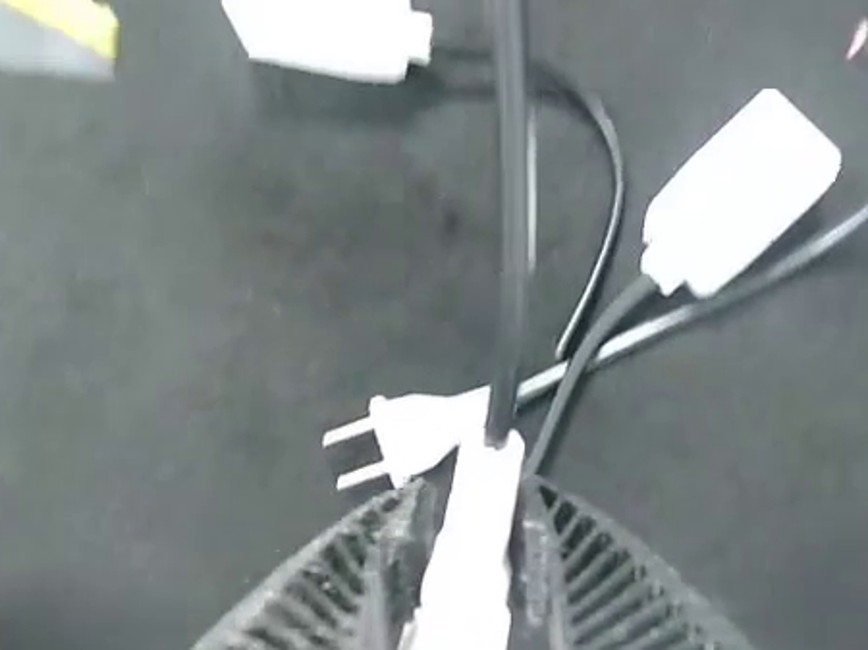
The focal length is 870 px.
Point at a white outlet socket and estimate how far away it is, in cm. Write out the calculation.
Position in the image: (743, 191)
Edge pixels: (651, 281), (811, 122)
Size in the image = sqrt((811 - 651)^2 + (281 - 122)^2) = 226 px
Real size: about 6.1 cm
Depth = focal length * real size / size in the image = 870 * 6.1 / 226 = 23.5 cm
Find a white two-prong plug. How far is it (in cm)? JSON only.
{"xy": [454, 600], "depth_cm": 11.9}
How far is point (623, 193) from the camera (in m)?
0.259
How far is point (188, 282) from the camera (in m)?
0.254
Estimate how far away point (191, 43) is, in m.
0.265
